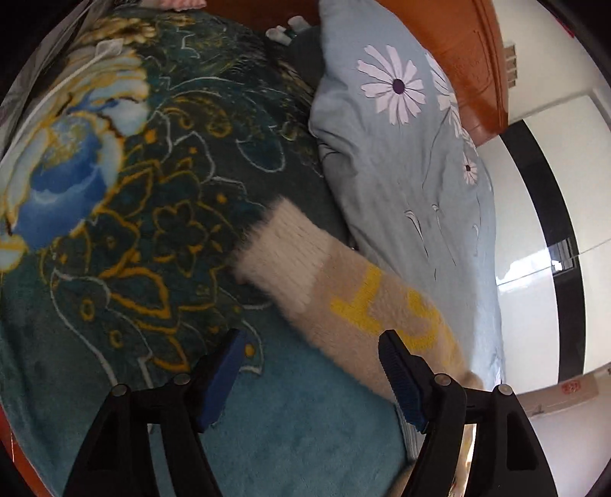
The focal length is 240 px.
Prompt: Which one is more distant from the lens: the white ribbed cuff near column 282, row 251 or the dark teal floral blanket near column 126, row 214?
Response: the white ribbed cuff

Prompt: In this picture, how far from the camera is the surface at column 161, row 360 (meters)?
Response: about 0.094 m

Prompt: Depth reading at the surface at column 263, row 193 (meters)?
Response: about 0.179 m

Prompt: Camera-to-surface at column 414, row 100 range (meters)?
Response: about 0.298 m

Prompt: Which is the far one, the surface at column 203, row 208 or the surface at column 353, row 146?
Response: the surface at column 353, row 146

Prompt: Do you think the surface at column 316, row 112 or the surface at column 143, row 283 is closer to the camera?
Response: the surface at column 143, row 283

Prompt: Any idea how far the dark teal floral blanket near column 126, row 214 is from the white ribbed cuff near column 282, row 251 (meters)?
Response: about 0.099 m

